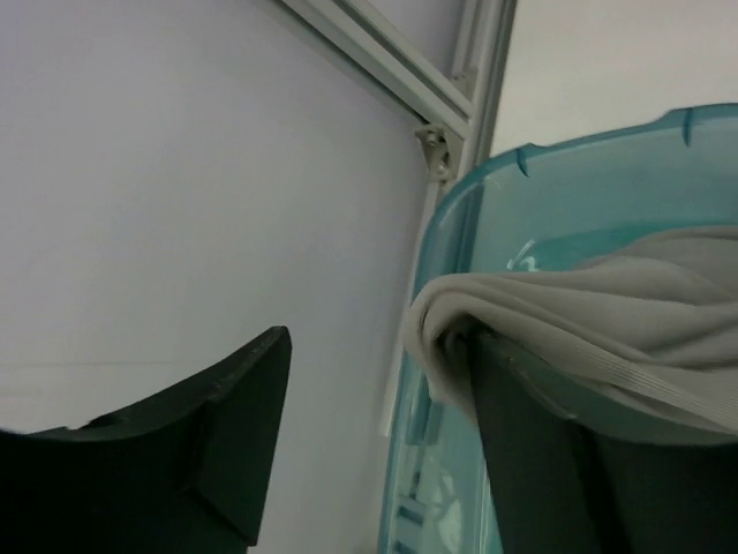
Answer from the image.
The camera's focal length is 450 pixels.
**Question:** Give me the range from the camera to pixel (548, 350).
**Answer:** The depth is 13.3 centimeters.

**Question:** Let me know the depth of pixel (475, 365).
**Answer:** Looks like 13.7 centimeters.

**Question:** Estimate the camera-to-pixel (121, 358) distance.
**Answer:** I'd estimate 26.9 centimeters.

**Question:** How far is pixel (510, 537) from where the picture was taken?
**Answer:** Around 10.2 centimeters.

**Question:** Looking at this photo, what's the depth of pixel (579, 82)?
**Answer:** The depth is 39.1 centimeters.

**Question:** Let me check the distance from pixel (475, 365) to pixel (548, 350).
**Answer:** Approximately 2.2 centimeters.

